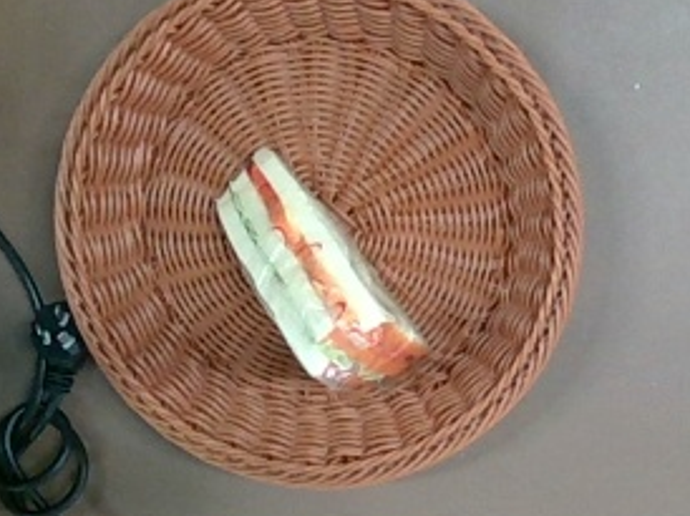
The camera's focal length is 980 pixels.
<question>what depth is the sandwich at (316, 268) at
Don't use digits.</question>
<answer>Five hundred seven millimetres</answer>
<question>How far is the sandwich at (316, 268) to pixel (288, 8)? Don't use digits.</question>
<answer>One hundred fifty-two millimetres</answer>
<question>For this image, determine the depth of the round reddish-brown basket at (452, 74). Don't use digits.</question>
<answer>Five hundred sixty-two millimetres</answer>
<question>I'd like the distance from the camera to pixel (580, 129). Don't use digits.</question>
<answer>Five hundred eighty-three millimetres</answer>
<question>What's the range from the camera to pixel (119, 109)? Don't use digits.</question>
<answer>Five hundred sixty-six millimetres</answer>
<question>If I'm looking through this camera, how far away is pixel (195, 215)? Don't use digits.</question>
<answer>Five hundred ninety-eight millimetres</answer>
